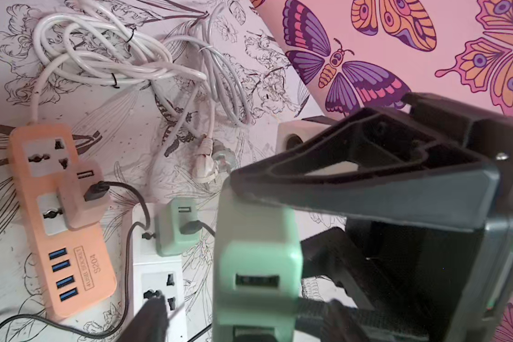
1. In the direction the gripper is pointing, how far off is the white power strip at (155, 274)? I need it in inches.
About 5.6 inches.
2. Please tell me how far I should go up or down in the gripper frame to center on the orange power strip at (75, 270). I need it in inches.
4.5 inches down.
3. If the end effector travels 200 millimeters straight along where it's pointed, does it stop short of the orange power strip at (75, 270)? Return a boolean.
False
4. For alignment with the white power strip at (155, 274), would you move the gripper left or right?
Left.
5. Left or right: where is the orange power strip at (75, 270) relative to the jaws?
Left.
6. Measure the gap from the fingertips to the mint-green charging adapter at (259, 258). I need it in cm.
About 2.4 centimeters.
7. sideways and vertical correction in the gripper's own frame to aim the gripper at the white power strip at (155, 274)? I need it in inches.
3.3 inches left, then 5.7 inches down.
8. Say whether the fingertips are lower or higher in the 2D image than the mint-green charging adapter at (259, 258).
Lower.
